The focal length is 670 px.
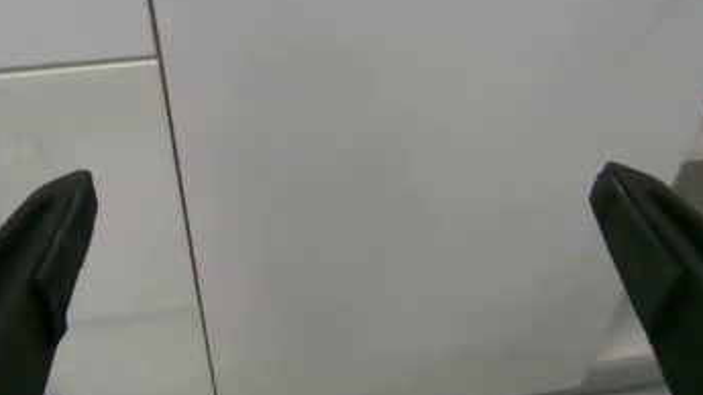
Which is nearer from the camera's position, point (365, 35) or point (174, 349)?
point (365, 35)

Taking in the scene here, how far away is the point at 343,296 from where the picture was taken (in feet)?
1.77

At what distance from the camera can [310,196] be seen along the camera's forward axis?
1.541 ft

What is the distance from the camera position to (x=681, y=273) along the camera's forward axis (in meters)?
0.11

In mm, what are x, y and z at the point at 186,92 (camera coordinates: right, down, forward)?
(-99, -63, 399)

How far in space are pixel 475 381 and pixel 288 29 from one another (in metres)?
0.42

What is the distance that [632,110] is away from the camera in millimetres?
498

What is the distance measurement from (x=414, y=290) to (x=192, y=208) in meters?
0.20

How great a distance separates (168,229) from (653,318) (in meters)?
0.39

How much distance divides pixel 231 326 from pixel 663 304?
45.6cm

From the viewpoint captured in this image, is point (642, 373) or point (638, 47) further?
point (642, 373)

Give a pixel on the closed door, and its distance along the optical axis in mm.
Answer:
(426,121), 454 mm

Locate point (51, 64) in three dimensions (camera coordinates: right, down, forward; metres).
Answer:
(-0.170, -0.076, 0.372)

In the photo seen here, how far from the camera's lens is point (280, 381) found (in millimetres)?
591

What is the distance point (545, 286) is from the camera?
1.959ft

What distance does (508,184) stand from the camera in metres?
0.51

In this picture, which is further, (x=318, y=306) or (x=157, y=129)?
(x=318, y=306)

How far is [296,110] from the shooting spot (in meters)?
0.42
